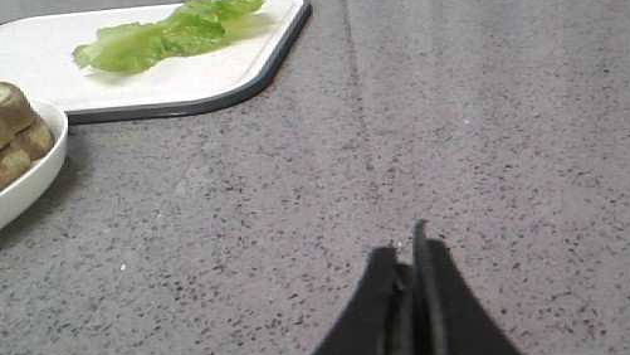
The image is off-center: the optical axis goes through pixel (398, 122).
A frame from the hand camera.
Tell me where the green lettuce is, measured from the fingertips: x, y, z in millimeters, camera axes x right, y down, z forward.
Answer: (-178, -102, 362)
